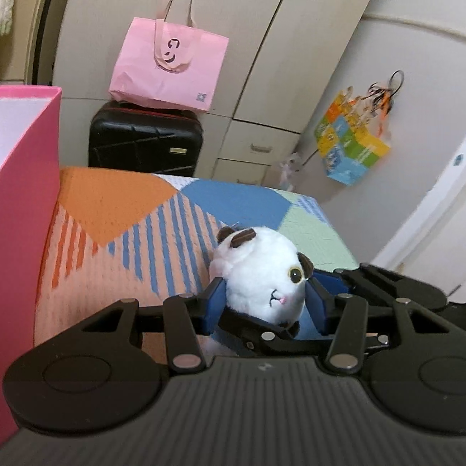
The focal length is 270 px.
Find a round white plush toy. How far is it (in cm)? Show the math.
Location: (265, 272)
Edge pixels: (247, 313), (272, 229)
Span in pixels = √((272 - 247)² + (313 - 229)²) = 88 px
Real span ≈ 5.5 cm
Depth = focal length · real span / span in pixels = 270 · 5.5 / 88 = 16.9 cm
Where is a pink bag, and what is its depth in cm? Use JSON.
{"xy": [167, 65], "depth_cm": 64.9}
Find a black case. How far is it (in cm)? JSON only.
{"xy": [133, 138], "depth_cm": 66.8}
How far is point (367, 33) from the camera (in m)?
0.836
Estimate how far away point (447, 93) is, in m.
0.556
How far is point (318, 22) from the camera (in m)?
0.791
